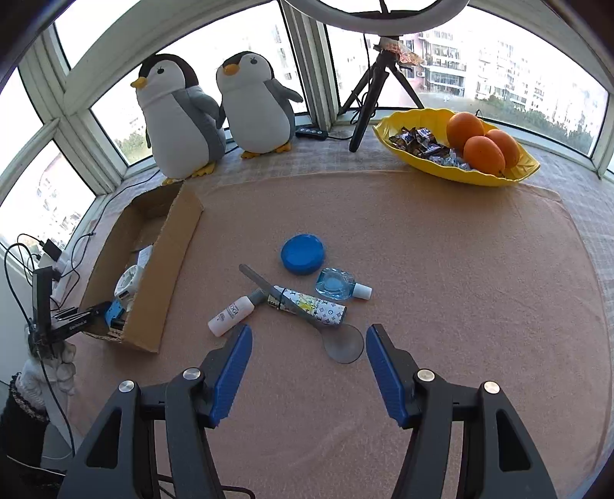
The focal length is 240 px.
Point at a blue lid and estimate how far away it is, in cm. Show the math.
Position in the image: (302, 253)
Edge pixels: (283, 264), (323, 245)
Size in pixels = sqrt((323 - 283)^2 + (264 - 245)^2) = 44 px
True size: about 5.0 cm
Distance from the camera = focal length * true size / size in pixels = 240 * 5.0 / 44 = 27.3 cm
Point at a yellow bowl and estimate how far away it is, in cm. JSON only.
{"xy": [457, 154], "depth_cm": 30.3}
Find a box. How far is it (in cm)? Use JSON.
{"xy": [169, 246], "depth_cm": 28.4}
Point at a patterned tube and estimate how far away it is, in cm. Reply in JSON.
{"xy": [311, 305], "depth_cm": 23.8}
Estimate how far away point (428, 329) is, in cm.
21.0
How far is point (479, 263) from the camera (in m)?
0.230
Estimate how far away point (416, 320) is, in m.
0.218
